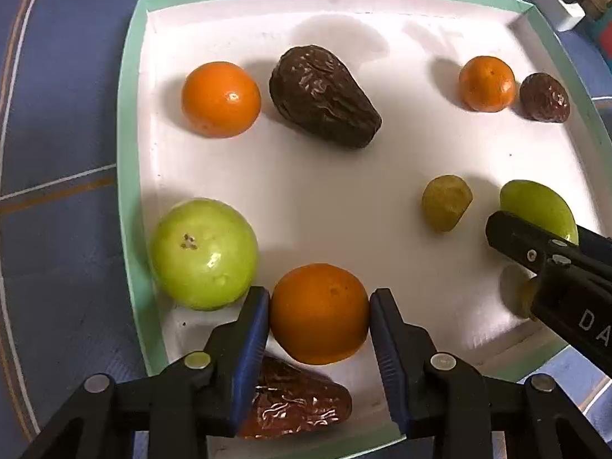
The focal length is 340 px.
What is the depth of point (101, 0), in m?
0.169
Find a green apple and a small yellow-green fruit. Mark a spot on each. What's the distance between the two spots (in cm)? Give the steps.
Green apple: pixel (204, 253), depth: about 9.6 cm
Small yellow-green fruit: pixel (447, 202), depth: about 14.4 cm
Offset in the image plane: about 9.2 cm
Depth offset = 14.4 - 9.6 = 4.8 cm
Total distance = sqrt(offset in the image plane^2 + depth offset^2) = sqrt(9.2^2 + 4.8^2) = 10.4 cm
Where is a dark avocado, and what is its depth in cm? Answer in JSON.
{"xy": [321, 104], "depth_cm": 14.1}
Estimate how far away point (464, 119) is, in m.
0.185
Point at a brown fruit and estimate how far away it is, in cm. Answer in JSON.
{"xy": [293, 404], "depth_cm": 10.7}
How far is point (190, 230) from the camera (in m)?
0.096
